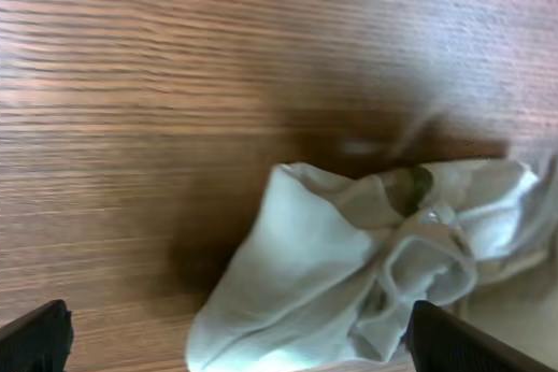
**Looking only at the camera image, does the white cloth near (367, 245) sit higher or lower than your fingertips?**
higher

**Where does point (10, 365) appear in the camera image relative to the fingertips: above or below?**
below

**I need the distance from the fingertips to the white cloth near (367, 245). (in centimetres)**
6.8 cm

